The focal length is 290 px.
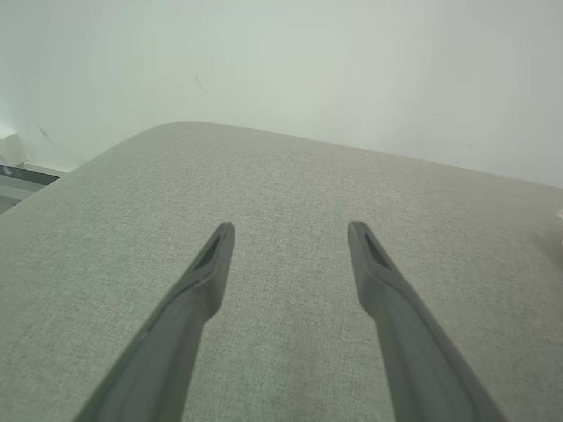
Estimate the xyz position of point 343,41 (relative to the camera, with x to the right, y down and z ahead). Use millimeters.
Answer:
(117, -315, 527)

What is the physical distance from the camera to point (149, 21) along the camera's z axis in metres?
0.57

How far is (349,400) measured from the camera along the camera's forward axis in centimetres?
15.5

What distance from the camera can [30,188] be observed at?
2.427 feet

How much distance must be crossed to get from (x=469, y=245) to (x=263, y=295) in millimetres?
194

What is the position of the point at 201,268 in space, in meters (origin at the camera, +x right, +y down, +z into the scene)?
(-0.024, 0.017, 0.084)

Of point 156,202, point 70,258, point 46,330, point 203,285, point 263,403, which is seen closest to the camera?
point 203,285

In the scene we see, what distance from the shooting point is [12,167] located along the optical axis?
79.2 centimetres

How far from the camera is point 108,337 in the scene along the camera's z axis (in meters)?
0.17

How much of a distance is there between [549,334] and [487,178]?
25.9 cm

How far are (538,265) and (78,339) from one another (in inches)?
14.36

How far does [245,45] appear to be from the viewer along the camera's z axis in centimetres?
56.0

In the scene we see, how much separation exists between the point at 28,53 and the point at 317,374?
0.91 metres

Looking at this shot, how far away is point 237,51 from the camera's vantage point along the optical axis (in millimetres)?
568

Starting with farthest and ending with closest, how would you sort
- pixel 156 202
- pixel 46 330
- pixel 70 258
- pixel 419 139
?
pixel 419 139 → pixel 156 202 → pixel 70 258 → pixel 46 330

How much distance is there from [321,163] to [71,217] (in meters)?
0.28

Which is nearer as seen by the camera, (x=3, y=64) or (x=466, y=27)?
(x=466, y=27)

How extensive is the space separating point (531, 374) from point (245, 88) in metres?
0.61

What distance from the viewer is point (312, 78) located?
569 mm

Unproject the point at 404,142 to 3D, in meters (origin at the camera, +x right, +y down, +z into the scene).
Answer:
(0.263, -0.146, 0.598)

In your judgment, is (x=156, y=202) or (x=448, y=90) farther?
(x=448, y=90)

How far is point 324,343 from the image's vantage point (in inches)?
6.98

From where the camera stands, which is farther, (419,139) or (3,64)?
(3,64)
